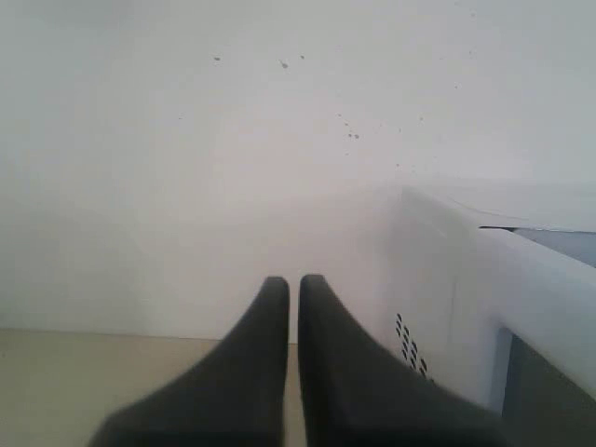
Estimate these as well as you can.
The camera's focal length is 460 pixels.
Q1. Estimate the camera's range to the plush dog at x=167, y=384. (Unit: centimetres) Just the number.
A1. Plush dog not visible.

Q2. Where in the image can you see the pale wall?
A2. x=233, y=139

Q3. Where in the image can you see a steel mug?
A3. No steel mug visible.

